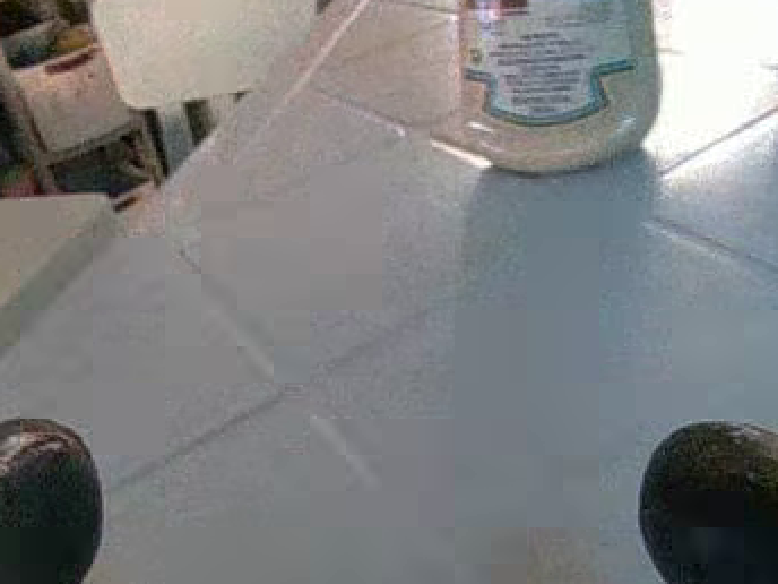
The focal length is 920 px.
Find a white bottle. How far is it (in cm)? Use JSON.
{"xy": [559, 44], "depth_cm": 26.4}
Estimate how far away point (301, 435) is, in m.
0.20
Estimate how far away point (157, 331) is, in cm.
26.0
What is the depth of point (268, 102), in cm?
42.1
